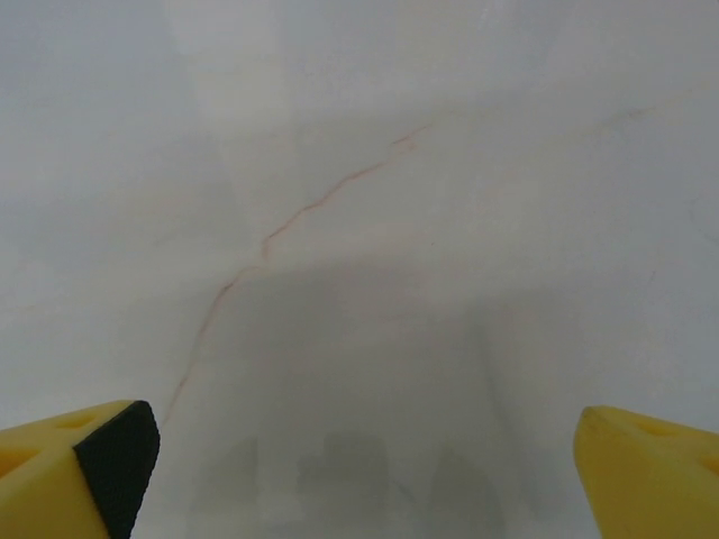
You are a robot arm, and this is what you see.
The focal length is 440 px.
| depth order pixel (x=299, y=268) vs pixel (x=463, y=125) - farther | pixel (x=463, y=125) |
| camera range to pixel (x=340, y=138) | 20.1 centimetres |
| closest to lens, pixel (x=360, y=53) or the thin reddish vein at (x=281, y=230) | the thin reddish vein at (x=281, y=230) |
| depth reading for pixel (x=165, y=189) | 18.6 centimetres |
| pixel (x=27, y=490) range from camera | 6.1 centimetres |
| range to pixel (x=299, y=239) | 17.8 centimetres |
